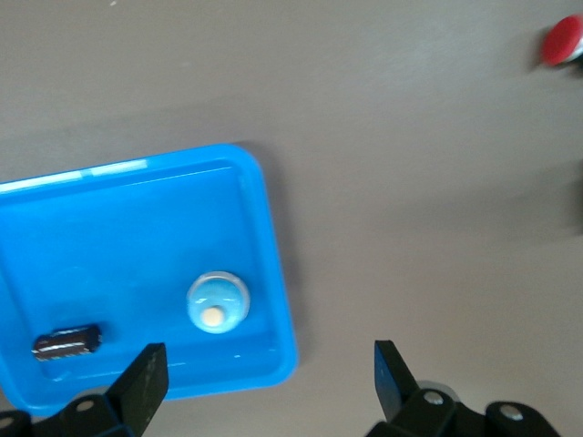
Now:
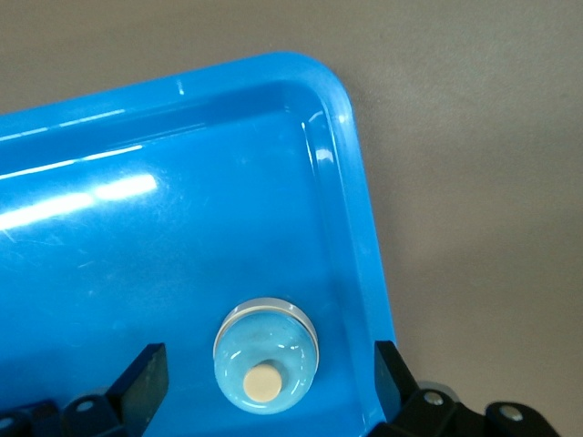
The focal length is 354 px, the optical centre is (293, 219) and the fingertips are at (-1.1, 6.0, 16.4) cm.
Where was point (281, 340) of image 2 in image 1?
[222, 295]
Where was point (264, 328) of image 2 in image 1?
[214, 289]
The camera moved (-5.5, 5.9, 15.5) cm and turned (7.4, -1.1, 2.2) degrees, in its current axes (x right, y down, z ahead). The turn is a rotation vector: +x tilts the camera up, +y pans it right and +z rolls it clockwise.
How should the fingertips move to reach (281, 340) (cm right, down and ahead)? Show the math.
In image 1: (222, 295)
Lens distortion: small
Corrected for the turn = (222, 295) rotated by (-7.4, 1.1, -2.2) degrees = (230, 347)
Shift in x = 230 - 281 = -51 px
Pixels from centre = 230 - 293 = -63 px
Depth = (focal length * move right - pixels from centre * move ahead) / shift = (354 * (-5.5) - (-63) * 15.5) / (-51) = (-1947 - (-976.5)) / (-51) = -970.5 / (-51) = 19.0 cm
Right of the camera = (x - centre x) * depth / focal length = (281 - 293) * 19.0 / 354 = -0.6 cm
Down from the camera = (y - centre y) * depth / focal length = (340 - 219) * 19.0 / 354 = 6.5 cm
Offset = (right, down, depth) - fingertips = (-0.6, 6.5, 19.0) - (-1.1, 6.0, 16.4) = (0.5, 0.5, 2.6) cm
Between the fingers? no
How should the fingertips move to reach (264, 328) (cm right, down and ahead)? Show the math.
In image 1: (214, 289)
Lens distortion: small
Corrected for the turn = (214, 289) rotated by (-7.4, 1.1, -2.2) degrees = (222, 341)
Shift in x = 222 - 264 = -42 px
Pixels from centre = 222 - 293 = -71 px
Depth = (focal length * move right - pixels from centre * move ahead) / shift = (354 * (-5.5) - (-71) * 15.5) / (-42) = (-1947 - (-1100.5)) / (-42) = -846.5 / (-42) = 20.2 cm
Right of the camera = (x - centre x) * depth / focal length = (264 - 293) * 20.2 / 354 = -1.7 cm
Down from the camera = (y - centre y) * depth / focal length = (328 - 219) * 20.2 / 354 = 6.2 cm
Offset = (right, down, depth) - fingertips = (-1.7, 6.2, 20.2) - (-1.1, 6.0, 16.4) = (-0.6, 0.2, 3.8) cm
Between the fingers? no
